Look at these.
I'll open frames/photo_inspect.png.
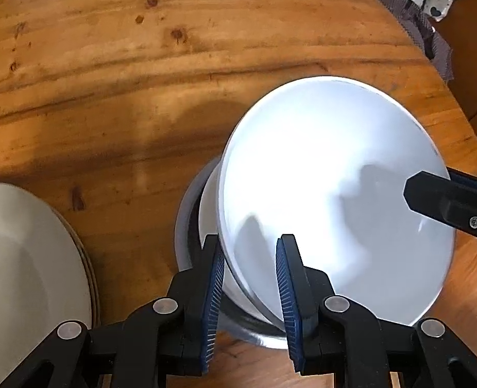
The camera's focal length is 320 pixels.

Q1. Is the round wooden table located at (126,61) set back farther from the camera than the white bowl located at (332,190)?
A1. Yes

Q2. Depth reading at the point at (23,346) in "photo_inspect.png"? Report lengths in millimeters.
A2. ~155 mm

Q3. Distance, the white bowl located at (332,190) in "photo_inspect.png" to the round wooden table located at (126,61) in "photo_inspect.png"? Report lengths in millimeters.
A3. ~219 mm

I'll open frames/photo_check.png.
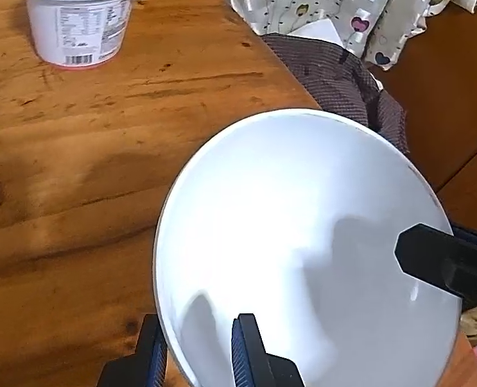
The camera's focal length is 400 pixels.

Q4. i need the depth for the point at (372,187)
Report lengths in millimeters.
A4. ~151 mm

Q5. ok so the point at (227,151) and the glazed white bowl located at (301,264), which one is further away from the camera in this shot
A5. The glazed white bowl located at (301,264)

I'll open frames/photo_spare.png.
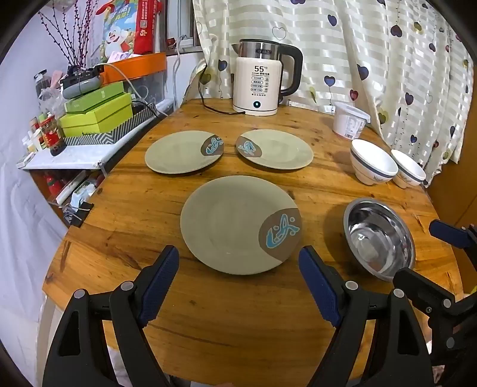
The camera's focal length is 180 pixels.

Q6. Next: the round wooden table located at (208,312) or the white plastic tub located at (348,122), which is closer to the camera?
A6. The round wooden table

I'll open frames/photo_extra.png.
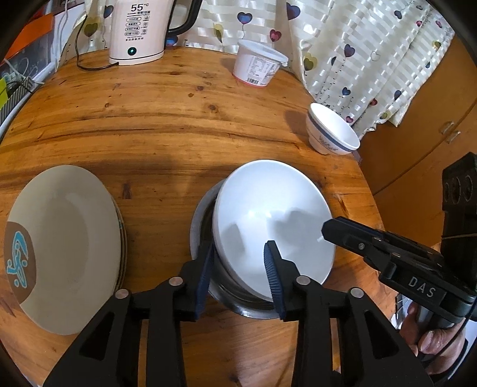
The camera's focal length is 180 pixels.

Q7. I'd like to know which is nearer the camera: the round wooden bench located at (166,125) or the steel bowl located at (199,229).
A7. The steel bowl

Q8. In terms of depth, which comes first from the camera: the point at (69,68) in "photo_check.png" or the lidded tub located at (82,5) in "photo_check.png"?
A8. The lidded tub located at (82,5) in "photo_check.png"

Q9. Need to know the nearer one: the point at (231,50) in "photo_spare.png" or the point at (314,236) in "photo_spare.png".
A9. The point at (314,236) in "photo_spare.png"

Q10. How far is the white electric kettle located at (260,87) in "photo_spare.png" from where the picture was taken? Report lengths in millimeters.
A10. ~443 mm

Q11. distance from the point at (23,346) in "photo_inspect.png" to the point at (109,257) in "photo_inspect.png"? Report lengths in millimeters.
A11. ~92 mm

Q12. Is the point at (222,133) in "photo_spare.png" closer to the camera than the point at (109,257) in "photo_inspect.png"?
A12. No

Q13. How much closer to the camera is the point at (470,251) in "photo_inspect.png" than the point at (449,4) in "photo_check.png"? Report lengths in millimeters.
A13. 519 mm

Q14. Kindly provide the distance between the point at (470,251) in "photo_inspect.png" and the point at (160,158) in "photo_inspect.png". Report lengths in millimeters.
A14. ~303 mm

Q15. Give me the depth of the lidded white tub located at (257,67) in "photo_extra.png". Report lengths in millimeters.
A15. ~306 mm

